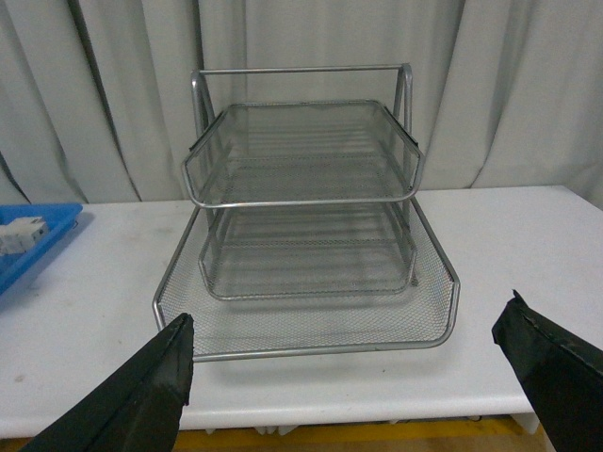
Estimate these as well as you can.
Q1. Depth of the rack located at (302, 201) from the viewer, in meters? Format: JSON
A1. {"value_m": 0.398}

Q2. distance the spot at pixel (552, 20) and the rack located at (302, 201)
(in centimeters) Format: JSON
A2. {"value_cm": 51.8}

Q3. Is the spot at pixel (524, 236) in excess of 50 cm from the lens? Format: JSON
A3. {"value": true}

